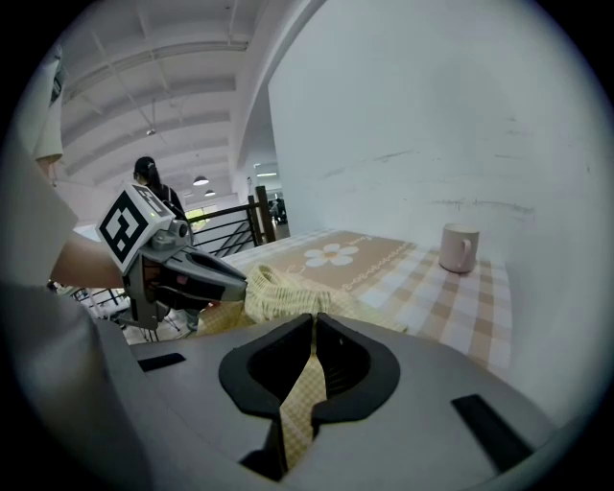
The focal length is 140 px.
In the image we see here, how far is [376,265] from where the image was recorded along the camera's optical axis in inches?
13.30

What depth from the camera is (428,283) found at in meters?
0.230

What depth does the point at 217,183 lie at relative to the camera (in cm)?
445.1

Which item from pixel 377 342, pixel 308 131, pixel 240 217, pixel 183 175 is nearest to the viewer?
pixel 377 342

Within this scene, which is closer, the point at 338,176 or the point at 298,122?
the point at 338,176

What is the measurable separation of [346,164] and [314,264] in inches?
17.44

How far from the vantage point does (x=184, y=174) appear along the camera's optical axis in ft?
12.661

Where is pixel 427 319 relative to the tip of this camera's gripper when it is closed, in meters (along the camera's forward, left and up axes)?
(0.054, -0.176, -0.055)

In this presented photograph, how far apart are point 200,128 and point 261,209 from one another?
340.7 centimetres

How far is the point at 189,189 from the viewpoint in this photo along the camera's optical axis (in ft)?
13.507

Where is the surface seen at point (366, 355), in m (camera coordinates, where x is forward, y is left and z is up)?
(0.056, -0.027, -0.052)

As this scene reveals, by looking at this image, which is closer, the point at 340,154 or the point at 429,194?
the point at 429,194

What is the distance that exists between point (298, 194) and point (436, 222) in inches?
32.69

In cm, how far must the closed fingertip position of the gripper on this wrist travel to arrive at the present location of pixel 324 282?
20.7

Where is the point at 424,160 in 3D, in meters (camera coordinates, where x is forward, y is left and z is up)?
(0.308, -0.320, 0.235)

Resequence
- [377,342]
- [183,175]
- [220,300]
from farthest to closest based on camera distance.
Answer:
[183,175] → [220,300] → [377,342]

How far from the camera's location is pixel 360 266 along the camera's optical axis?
13.73 inches

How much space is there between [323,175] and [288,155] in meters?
0.452

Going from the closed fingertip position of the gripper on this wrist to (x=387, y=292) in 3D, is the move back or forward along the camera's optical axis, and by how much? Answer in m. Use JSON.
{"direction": "forward", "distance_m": 0.131}

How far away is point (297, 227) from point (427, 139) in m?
0.969

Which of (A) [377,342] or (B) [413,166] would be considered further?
(B) [413,166]

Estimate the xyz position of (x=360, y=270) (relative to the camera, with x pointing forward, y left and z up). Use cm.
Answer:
(32.8, -11.9, -6.1)

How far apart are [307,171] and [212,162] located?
5302mm

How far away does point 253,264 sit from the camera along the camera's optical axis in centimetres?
47.0

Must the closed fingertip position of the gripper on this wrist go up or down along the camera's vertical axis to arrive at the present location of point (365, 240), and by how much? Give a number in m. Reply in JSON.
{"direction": "up", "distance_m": 0.070}

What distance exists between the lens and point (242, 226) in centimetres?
273.8

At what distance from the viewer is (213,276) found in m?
0.148
